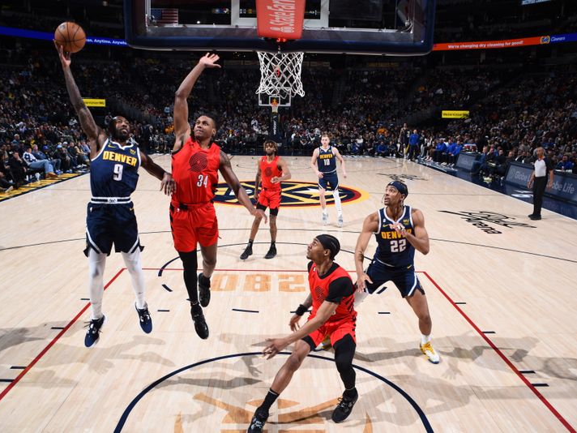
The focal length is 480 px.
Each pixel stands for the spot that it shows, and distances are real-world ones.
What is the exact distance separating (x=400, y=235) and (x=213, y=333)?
224 centimetres

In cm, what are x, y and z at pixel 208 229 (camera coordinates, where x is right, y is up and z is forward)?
(-73, -12, 433)

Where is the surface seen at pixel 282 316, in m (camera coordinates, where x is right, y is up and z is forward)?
(-0.07, -1.17, 5.61)

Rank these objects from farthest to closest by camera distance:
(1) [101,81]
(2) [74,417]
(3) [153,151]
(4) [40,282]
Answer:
1. (1) [101,81]
2. (3) [153,151]
3. (4) [40,282]
4. (2) [74,417]

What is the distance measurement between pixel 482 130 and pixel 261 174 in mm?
21817

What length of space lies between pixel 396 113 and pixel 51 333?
31.6m

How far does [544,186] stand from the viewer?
10.8 meters

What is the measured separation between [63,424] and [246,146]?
23607 mm

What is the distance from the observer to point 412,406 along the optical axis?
12.8ft

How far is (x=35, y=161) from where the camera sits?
50.0 feet

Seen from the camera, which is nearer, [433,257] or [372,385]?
[372,385]

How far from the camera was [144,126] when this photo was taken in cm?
2686

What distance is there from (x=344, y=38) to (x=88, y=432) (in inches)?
285

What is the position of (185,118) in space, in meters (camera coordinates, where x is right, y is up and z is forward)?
(-0.88, 0.84, 4.09)

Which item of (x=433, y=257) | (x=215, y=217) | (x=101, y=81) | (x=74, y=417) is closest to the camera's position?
(x=74, y=417)

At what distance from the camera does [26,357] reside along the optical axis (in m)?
4.48

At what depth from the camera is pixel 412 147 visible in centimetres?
2383

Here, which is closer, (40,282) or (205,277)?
(205,277)

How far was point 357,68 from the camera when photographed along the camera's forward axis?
3625 centimetres

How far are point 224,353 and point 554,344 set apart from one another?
3441 millimetres

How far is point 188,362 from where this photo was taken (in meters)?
4.50

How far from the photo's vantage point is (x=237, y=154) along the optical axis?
25.6 m
